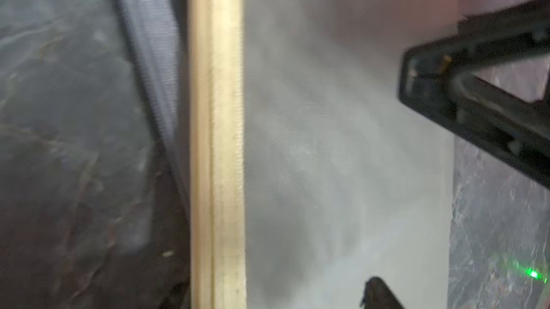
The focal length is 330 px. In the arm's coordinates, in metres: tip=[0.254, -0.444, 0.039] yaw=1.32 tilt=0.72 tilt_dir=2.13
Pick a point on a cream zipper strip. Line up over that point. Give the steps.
Cream zipper strip: pixel (218, 122)
Spot straight below the gripper: (242, 263)
Error right in the picture ≈ -0.015 m
Error up in the picture ≈ 0.047 m
Picture right, in the arm's axes = (cos(yaw), sin(yaw)) = (cos(1.32), sin(1.32)) = (0.248, 0.969)
Picture up, in the arm's axes = (-sin(yaw), cos(yaw)) = (-0.969, 0.248)
Move = error right × picture right + error up × picture up = -0.015 × (0.248, 0.969) + 0.047 × (-0.969, 0.248) = (-0.049, -0.003) m
Goal = tip + move = (0.254, -0.444) + (-0.049, -0.003) = (0.205, -0.447) m
Distance to move = √((-0.049)² + (-0.003)²) = 0.049 m
Lined up before the move (within 0.02 m)? 0.049 ≥ 0.02, so no
